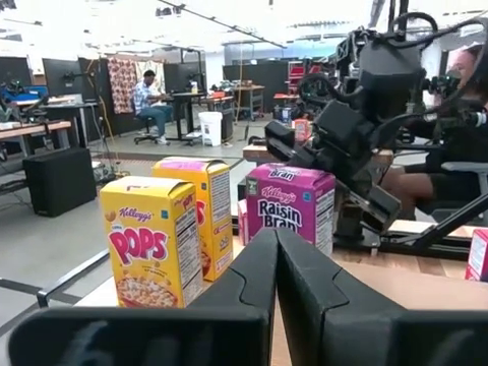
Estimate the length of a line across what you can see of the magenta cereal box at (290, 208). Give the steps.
Physical span: about 8.2 cm
Opposite edges: (247, 206), (332, 210)
Apparent span = sqrt((332 - 247)^2 + (210 - 206)^2) = 85 px
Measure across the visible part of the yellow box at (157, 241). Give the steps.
Physical span: about 8.2 cm
Opposite edges: (109, 245), (198, 238)
Apparent span = sqrt((198 - 109)^2 + (245 - 238)^2) = 89 px
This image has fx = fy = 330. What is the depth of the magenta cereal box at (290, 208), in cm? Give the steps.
Distance from the camera = focal length * physical span / apparent span = 330 * 8.2 / 85 = 31.8 cm
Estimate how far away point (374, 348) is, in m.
0.042
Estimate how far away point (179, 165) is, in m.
0.348
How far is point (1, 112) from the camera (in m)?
3.302
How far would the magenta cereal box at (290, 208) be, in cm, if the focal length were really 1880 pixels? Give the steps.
Distance from the camera = focal length * physical span / apparent span = 1880 * 8.2 / 85 = 181.4 cm
